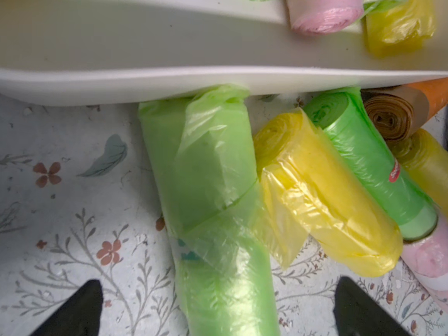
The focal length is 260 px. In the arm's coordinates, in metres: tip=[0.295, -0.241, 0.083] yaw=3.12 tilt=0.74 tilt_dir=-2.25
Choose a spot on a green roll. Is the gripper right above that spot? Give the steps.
Green roll: at (208, 173)
Spot straight below the gripper: (179, 261)
Error right in the picture ≈ 0.009 m
Error up in the picture ≈ 0.039 m
Picture right, in the arm's axes = (cos(yaw), sin(yaw)) = (cos(3.12), sin(3.12)) = (-1.000, 0.022)
Picture up, in the arm's axes = (-sin(yaw), cos(yaw)) = (-0.022, -1.000)
Move = error right × picture right + error up × picture up = 0.009 × (-1.000, 0.022) + 0.039 × (-0.022, -1.000) = (-0.010, -0.039) m
New position = tip + move = (0.295, -0.241) + (-0.010, -0.039) = (0.285, -0.280) m
Length of the move = √((-0.010)² + (-0.039)²) = 0.040 m
Lined up (within 0.02 m)? 0.040 ≥ 0.02, so no
